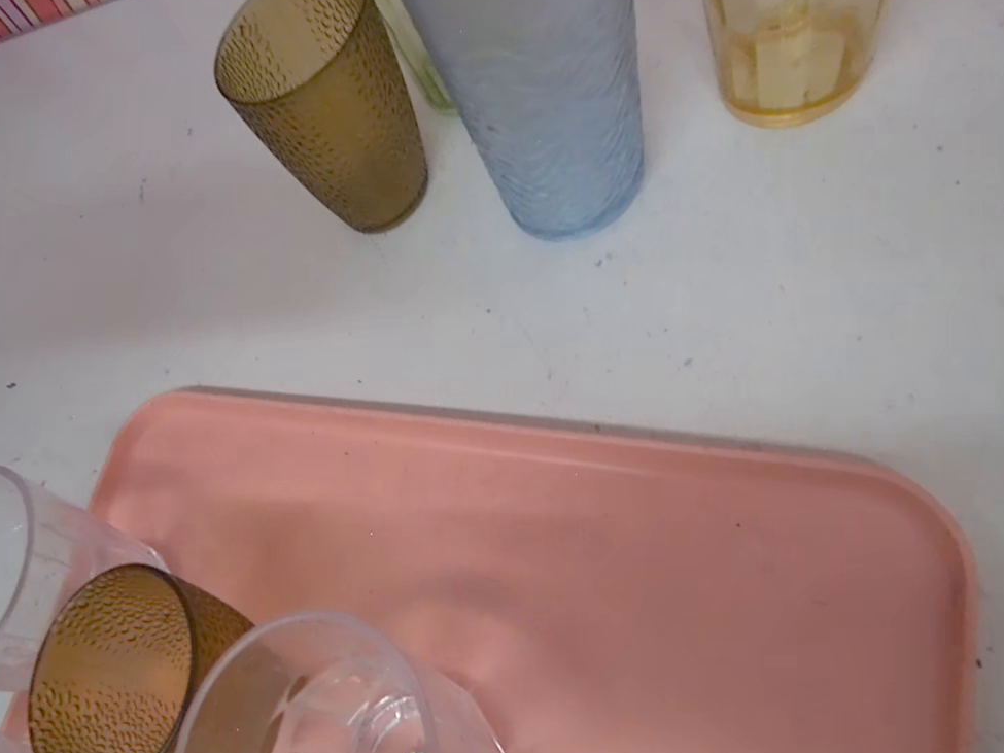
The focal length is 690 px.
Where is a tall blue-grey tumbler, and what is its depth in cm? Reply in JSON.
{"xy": [518, 5], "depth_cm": 21.4}
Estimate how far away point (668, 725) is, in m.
0.235
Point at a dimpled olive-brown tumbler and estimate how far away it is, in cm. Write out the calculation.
Location: (326, 139)
Endpoints: (256, 135), (400, 70)
Size in the image = √((400 - 256)² + (135 - 70)²) = 158 px
Real size ≈ 6.8 cm
Depth = focal length · real size / size in the image = 690 · 6.8 / 158 = 29.7 cm
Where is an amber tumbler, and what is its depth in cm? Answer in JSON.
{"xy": [141, 632], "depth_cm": 23.8}
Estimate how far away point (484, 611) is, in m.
0.274
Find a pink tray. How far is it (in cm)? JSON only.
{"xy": [697, 619], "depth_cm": 24.3}
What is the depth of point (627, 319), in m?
0.297
